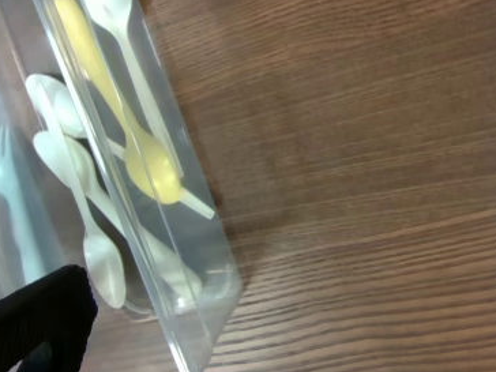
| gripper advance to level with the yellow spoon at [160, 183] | 7.1 in |
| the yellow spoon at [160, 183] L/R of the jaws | left |
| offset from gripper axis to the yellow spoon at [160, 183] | left 3.8 in; down 3.3 in |
